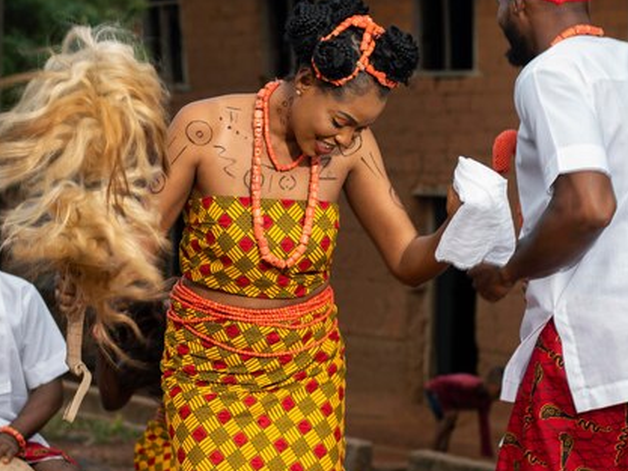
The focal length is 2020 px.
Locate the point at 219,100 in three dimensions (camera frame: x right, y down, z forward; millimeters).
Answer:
(-257, -367, 5457)

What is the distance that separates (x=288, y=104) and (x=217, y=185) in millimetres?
288

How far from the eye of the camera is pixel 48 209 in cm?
501

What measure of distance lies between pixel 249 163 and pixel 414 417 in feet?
44.5

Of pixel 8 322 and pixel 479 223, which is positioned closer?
pixel 479 223

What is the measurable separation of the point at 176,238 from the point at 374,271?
241cm

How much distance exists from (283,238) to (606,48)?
1015 millimetres

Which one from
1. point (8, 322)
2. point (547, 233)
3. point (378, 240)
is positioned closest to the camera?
point (547, 233)

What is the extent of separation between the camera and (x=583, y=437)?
15.9ft

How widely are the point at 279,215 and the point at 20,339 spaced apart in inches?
65.8

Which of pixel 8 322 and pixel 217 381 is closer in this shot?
pixel 217 381

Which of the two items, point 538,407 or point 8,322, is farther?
point 8,322

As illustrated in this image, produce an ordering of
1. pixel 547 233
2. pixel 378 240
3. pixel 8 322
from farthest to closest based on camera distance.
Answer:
pixel 8 322, pixel 378 240, pixel 547 233

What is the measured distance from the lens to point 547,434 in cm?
485

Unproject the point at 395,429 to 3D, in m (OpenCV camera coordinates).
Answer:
(0.73, 1.75, 18.17)

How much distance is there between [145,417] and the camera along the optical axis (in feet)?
46.0

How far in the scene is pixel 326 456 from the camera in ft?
18.0

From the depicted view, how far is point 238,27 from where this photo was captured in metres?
20.3

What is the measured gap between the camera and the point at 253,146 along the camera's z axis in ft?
17.6

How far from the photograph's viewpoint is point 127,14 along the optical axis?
61.9ft

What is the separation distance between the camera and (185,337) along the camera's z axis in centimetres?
544

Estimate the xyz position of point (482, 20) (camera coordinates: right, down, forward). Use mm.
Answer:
(1531, -1954, 18323)

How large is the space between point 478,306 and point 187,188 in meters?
13.0
